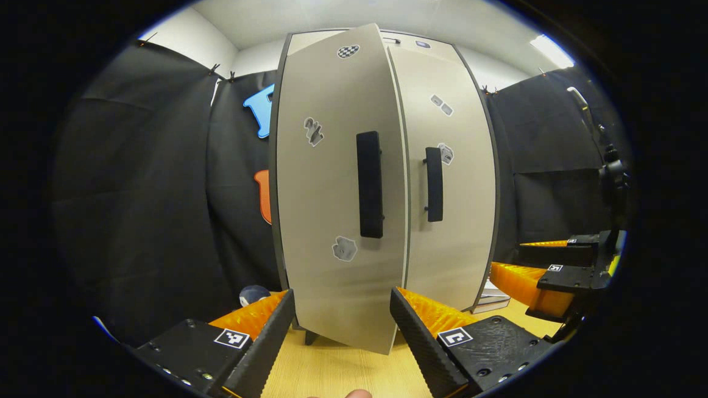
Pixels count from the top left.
How much distance separates the camera from the surface at (198, 252)?

0.585 m.

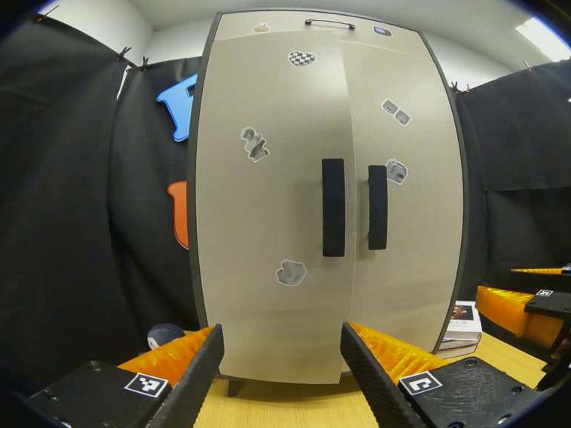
How much distance separates the camera from the surface at (242, 301)?

0.260 m.

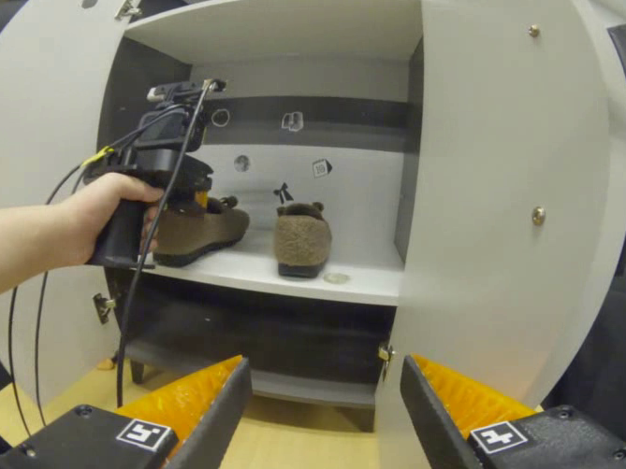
How much distance separates the camera from the surface at (274, 448)?

0.387 m.

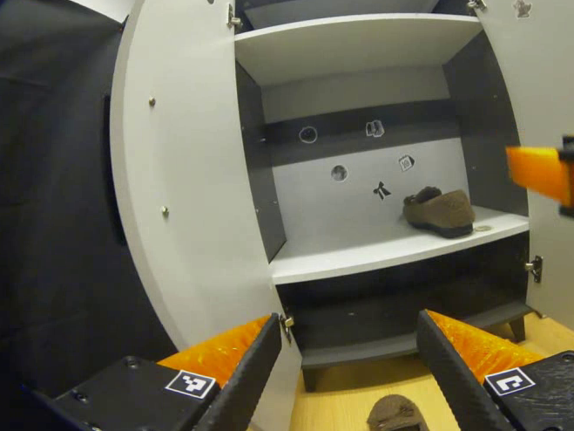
How much distance separates the camera from the surface at (480, 117)?

0.401 m.

